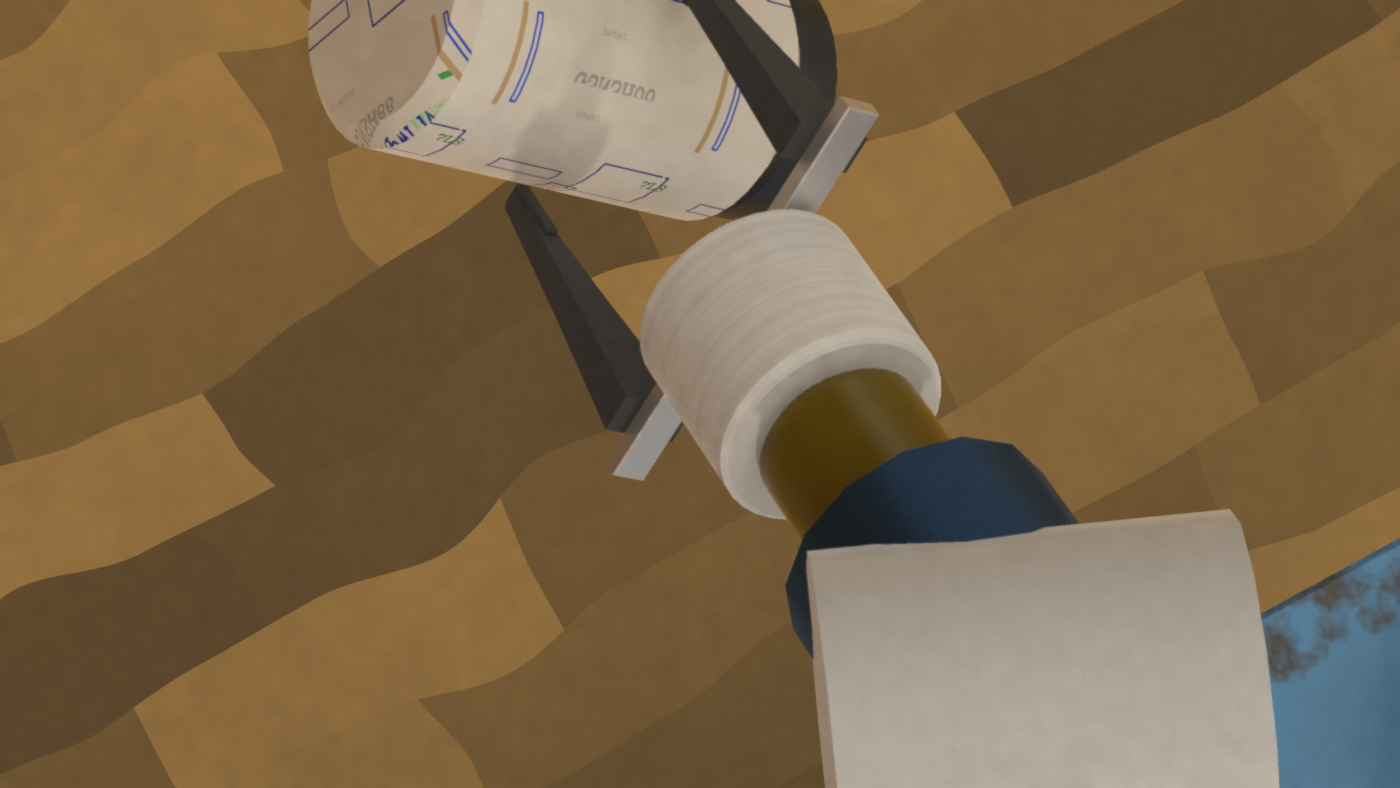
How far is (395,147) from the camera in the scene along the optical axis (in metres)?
1.556

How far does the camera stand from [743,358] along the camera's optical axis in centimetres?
147.3

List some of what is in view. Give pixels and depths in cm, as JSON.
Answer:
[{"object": "jar", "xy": [565, 94], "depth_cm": 155.7}]

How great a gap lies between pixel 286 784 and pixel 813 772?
0.231 meters

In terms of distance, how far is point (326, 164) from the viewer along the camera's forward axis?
243.6cm

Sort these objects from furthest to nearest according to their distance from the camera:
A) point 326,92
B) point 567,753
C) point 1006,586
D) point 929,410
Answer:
point 567,753
point 326,92
point 929,410
point 1006,586

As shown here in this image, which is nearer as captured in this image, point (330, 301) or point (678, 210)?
point (678, 210)

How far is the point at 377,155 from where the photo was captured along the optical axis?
2436 mm

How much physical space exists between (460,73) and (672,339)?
0.337 feet

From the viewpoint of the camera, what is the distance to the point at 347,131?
1568 mm

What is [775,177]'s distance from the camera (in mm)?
1619

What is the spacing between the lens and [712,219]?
2.434m

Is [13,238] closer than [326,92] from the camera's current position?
No

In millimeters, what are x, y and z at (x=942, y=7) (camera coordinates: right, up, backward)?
(108, 172, -2444)

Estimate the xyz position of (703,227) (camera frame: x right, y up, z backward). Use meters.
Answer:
(0.002, 0.074, -2.434)

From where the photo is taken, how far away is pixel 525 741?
2.410 metres

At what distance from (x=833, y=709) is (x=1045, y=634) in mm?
56

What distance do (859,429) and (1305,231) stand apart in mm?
1009
